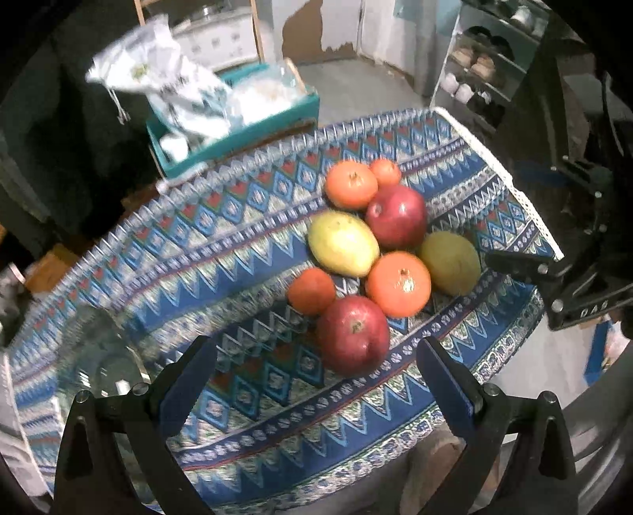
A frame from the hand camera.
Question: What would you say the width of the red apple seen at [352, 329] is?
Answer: 6.1 centimeters

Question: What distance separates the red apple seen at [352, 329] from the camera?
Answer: 18.9 centimeters

